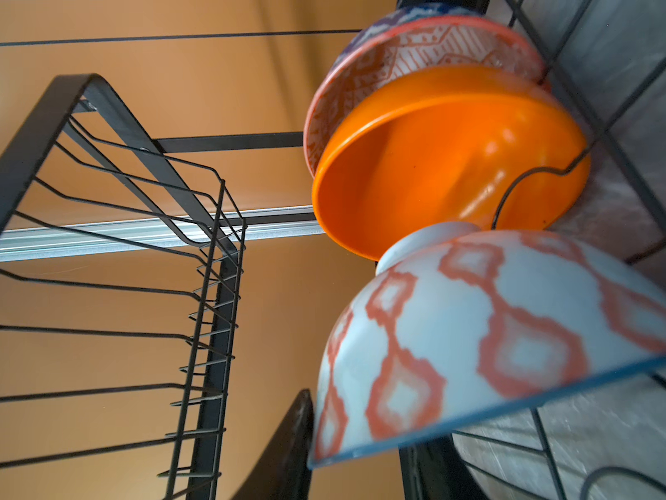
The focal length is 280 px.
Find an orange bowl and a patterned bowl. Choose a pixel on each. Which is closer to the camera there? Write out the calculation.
Orange bowl: pixel (426, 155), depth ≈ 15.4 cm
Patterned bowl: pixel (428, 35), depth ≈ 9.9 cm
Depths: 9.9 < 15.4
Closer to the camera: patterned bowl
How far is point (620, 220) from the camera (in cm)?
10.8
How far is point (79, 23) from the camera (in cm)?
26.1
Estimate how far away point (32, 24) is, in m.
0.26
